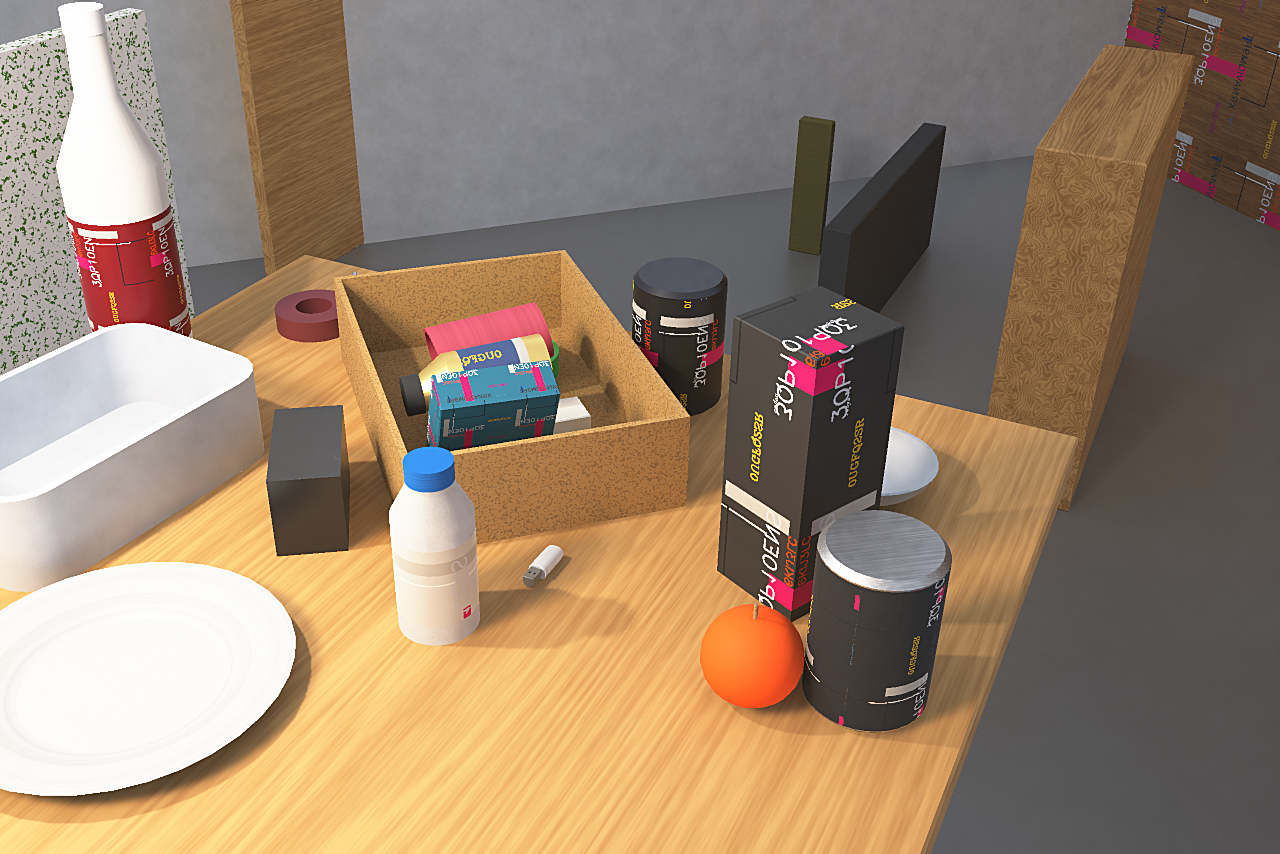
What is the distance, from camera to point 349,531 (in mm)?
924

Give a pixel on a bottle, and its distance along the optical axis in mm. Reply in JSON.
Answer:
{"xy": [115, 192], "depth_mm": 985}

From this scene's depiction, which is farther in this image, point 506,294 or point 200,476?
point 506,294

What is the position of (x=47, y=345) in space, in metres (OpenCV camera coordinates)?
(-0.568, -0.078, 1.276)

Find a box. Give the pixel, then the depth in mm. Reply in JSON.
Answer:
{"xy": [492, 405], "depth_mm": 898}

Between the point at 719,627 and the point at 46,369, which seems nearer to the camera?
the point at 719,627

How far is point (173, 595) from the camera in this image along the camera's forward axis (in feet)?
2.766

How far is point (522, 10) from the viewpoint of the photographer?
3547mm

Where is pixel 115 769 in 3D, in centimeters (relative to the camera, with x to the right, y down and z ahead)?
(-28.1, 18.3, 71.3)

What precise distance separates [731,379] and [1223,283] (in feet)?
10.473

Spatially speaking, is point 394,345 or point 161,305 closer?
point 161,305

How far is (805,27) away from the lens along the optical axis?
3896 mm

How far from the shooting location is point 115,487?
883mm

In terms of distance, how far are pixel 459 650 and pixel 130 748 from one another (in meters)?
0.194

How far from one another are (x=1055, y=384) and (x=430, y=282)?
1.697m

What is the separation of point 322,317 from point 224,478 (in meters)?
0.235

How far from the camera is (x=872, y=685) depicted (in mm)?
743

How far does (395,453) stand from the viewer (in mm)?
891

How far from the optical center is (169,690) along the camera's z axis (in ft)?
2.550
